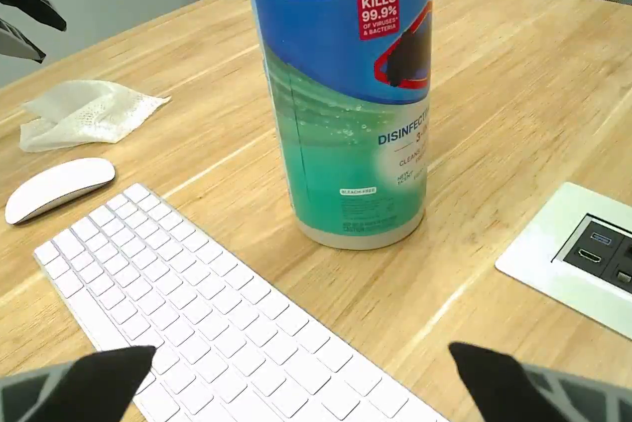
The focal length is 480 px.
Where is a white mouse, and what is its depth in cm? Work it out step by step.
Location: (70, 179)
Edges: (5, 209), (109, 162)
Size in pixels = sqrt((109 - 5)^2 + (209 - 162)^2) = 114 px
Physical size: about 11.1 cm
Depth = focal length * physical size / size in pixels = 480 * 11.1 / 114 = 46.7 cm
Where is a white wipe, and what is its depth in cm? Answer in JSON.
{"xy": [79, 110], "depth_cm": 56.8}
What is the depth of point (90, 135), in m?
0.546
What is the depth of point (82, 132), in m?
0.548
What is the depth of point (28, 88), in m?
0.710
